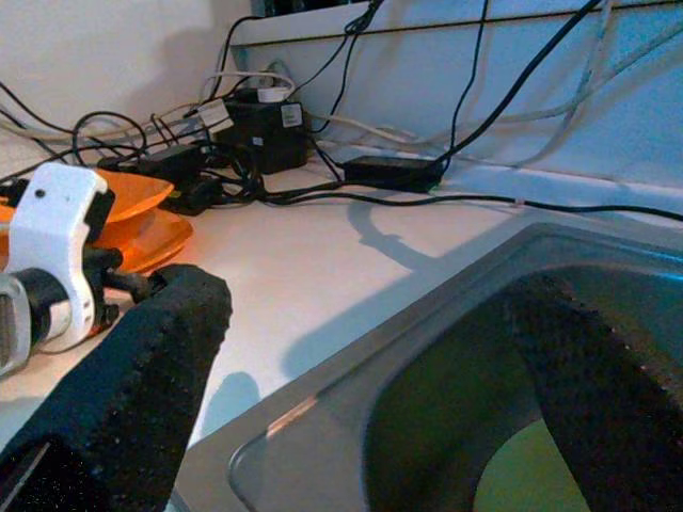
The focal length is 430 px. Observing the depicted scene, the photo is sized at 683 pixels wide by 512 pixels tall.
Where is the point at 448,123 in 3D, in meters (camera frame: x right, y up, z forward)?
(0.131, 0.157, 0.522)

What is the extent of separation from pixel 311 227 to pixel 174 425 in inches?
15.61

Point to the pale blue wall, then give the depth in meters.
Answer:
(555, 96), 0.426 meters

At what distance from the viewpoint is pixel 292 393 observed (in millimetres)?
236

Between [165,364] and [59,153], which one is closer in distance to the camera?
[165,364]

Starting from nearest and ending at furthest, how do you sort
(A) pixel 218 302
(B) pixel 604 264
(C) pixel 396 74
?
(A) pixel 218 302
(B) pixel 604 264
(C) pixel 396 74

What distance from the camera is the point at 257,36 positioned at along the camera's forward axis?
2.421ft

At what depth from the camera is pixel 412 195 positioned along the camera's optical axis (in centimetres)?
53.6

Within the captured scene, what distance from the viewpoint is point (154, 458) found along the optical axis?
0.215ft

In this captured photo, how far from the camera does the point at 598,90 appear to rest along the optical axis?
1.307 ft

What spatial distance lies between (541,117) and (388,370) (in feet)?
1.11

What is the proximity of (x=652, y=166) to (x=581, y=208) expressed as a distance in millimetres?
70

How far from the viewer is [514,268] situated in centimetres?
36.0

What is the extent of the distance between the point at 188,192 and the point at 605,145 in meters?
0.46

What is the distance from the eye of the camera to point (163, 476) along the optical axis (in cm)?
6.9

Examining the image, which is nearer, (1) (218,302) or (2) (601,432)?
(2) (601,432)

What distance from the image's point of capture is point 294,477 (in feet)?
0.63

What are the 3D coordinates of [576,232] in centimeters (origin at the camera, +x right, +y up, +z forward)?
(22.4, 1.9, 40.7)
